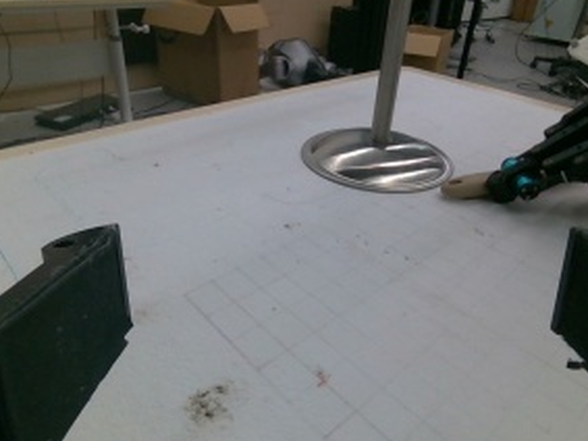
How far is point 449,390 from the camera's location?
0.729 feet

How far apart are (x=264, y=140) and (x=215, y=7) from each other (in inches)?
76.62

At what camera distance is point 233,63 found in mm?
2314

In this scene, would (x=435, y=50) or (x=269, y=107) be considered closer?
(x=269, y=107)

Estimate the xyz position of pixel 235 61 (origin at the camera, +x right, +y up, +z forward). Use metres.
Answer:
(-0.300, 0.820, 2.324)

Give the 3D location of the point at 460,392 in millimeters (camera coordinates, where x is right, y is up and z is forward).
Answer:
(82, -85, 222)

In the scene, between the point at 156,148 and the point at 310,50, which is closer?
the point at 156,148

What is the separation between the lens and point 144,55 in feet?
8.34

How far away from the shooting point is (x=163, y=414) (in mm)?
203

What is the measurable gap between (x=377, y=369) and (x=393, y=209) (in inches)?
6.76

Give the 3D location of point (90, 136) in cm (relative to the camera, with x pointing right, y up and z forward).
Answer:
(-21.3, 8.8, 47.2)

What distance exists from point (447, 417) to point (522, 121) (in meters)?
0.49

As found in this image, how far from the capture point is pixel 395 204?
379 millimetres

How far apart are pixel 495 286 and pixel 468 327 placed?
4.9 centimetres

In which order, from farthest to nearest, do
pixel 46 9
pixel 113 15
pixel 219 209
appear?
pixel 113 15 > pixel 46 9 > pixel 219 209

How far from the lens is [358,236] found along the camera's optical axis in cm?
33.6

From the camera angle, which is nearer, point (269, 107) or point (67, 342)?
point (67, 342)

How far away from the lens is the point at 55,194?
0.36 metres

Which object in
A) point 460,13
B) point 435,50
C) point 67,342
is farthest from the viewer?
point 460,13

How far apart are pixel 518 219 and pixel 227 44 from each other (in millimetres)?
2130

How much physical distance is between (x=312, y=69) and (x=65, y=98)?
1.35m

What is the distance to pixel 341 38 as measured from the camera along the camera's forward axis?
119.67 inches

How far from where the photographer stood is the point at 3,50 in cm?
169.1
